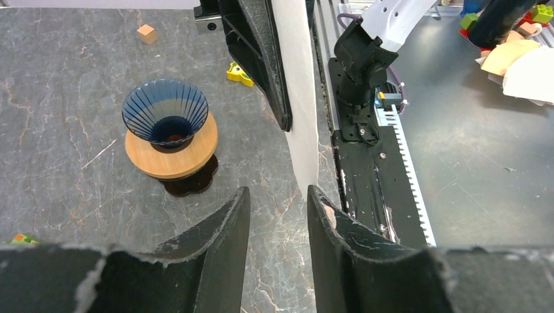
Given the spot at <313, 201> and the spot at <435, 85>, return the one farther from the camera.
spot at <435, 85>
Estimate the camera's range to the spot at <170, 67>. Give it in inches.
21.9
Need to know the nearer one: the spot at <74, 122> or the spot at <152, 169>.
spot at <152, 169>
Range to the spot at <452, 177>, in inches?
18.9
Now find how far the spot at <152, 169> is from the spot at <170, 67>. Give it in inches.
11.3
